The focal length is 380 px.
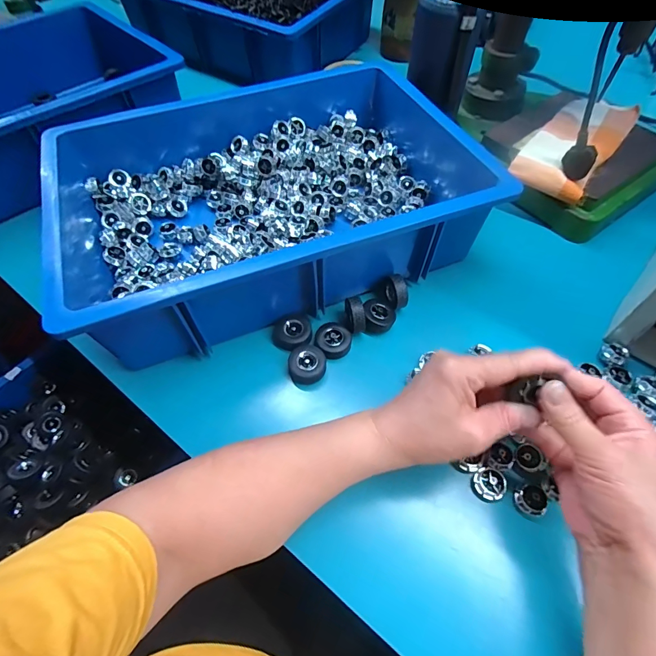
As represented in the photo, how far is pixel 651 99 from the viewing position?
70.7cm

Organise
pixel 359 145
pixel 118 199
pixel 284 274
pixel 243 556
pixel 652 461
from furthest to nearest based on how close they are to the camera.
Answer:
pixel 359 145, pixel 118 199, pixel 284 274, pixel 243 556, pixel 652 461

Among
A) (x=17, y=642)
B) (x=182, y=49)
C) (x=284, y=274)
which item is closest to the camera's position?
(x=17, y=642)

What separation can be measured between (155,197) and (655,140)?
2.291 feet

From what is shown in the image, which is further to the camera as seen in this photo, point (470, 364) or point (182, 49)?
point (182, 49)

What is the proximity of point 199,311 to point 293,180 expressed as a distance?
25.2cm

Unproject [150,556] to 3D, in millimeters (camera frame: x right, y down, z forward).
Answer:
(-114, 147, 246)

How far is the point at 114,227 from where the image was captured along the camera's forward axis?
0.468 metres

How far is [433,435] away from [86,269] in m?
0.421

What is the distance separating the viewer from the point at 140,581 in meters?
0.236

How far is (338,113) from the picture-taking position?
57.5 centimetres

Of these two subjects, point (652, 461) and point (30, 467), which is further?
point (30, 467)

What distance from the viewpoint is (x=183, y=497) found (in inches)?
10.43

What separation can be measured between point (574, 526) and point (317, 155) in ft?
1.629

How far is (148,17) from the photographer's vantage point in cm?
77.5

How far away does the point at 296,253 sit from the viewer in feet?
1.099

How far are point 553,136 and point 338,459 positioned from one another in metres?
0.499

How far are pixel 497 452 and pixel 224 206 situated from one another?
1.405 feet

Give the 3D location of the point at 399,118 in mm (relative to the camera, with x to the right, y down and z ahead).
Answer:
(102, -301, 551)

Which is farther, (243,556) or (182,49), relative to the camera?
(182,49)

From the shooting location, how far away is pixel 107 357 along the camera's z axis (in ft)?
1.220

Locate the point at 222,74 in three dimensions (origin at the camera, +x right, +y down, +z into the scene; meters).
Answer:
(-0.223, -0.536, 0.806)

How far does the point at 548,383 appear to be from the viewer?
0.266 metres
